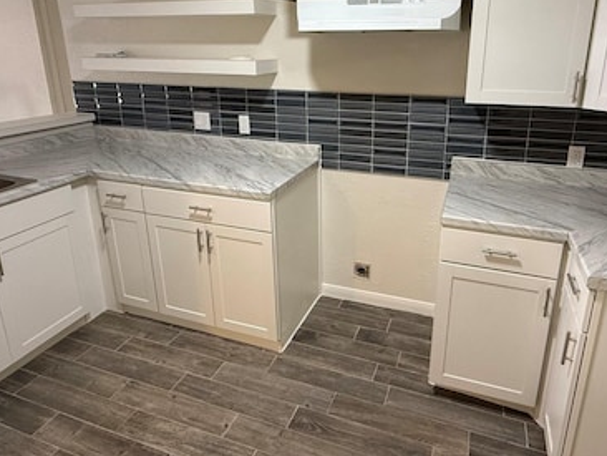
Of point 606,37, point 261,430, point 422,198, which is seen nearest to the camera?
point 606,37

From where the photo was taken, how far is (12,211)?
6.78 feet

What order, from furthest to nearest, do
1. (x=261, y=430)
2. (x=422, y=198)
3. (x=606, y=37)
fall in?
(x=422, y=198)
(x=261, y=430)
(x=606, y=37)

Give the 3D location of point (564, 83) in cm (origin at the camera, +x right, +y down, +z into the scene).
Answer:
(106, -59, 158)

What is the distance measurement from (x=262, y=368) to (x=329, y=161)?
1151 millimetres

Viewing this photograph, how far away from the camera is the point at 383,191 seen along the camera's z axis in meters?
2.42

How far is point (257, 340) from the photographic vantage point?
7.92 feet

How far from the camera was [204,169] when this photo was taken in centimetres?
232

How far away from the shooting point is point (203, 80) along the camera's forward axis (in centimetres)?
258

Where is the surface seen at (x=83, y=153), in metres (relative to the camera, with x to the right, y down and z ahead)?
(-1.36, -0.49, 2.76)

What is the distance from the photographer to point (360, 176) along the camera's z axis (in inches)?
96.0

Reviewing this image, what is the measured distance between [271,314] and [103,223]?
3.54 feet

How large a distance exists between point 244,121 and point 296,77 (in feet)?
1.45

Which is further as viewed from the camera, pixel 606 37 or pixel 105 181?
pixel 105 181

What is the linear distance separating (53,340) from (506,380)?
2264 millimetres

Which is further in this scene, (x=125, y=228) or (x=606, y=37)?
(x=125, y=228)

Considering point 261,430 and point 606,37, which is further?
point 261,430

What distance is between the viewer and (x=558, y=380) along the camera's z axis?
162cm

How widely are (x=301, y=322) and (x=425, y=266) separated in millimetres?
790

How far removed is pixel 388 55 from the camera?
210cm

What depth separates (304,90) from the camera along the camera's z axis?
2.36m

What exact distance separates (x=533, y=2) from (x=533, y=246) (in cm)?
96

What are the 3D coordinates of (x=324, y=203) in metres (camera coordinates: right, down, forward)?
(0.14, -0.17, 2.60)
